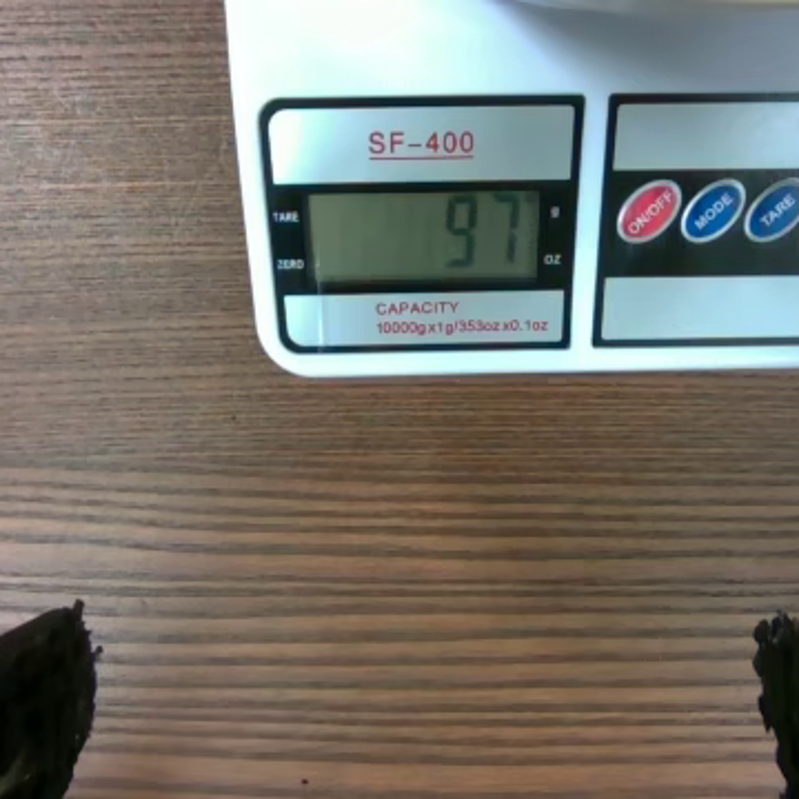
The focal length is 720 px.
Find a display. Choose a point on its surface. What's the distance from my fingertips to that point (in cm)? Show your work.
Where the fingertips would meet: at (437, 656), depth ≈ 9.5 cm
Display: at (433, 236), depth ≈ 16.0 cm
Ahead = object depth − fingertip depth = 16.0 − 9.5 = 6.5 cm
Right of the fingertips ≈ -0.1 cm
Down from the fingertips ≈ -7.0 cm
Straight-line distance = √(ahead² + right² + down²) = √(6.5² + (-0.1)² + (-7.0)²) = 9.6 cm
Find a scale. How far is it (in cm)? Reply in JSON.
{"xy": [567, 189], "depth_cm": 15.7}
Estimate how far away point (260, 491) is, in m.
0.197
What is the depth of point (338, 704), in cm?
21.6
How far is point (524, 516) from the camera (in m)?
0.200
